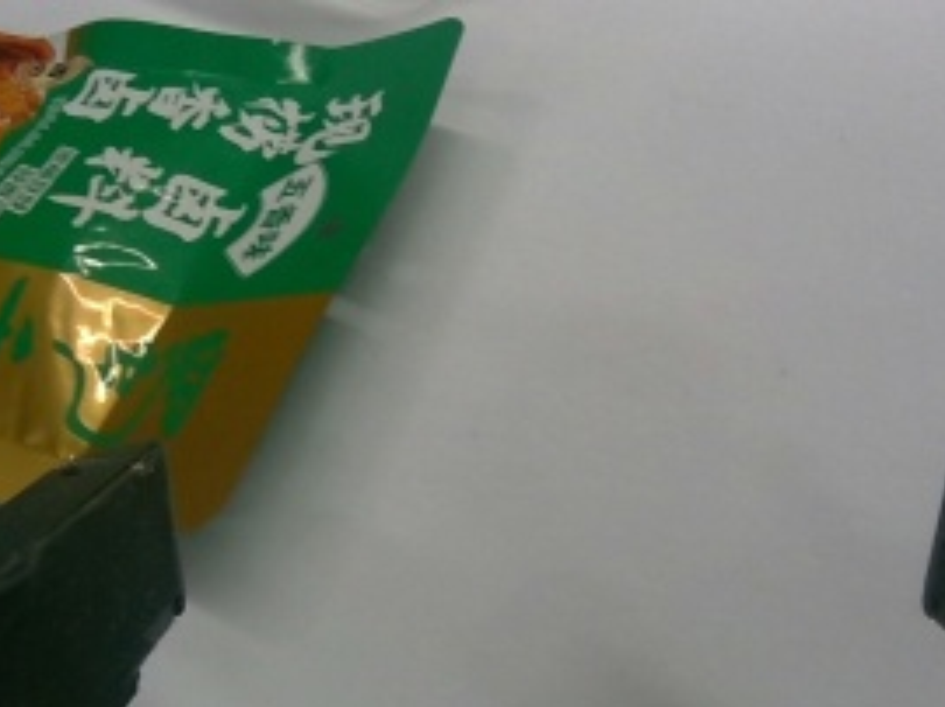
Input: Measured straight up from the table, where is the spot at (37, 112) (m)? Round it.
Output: 0.02 metres
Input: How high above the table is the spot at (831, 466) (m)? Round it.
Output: 0.00 metres
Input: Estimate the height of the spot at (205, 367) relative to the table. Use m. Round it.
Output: 0.02 metres
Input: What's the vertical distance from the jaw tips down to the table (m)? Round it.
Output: 0.05 metres
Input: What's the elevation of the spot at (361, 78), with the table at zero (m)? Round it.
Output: 0.02 metres
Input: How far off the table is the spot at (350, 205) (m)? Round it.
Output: 0.02 metres
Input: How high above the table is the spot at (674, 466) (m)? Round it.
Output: 0.00 metres
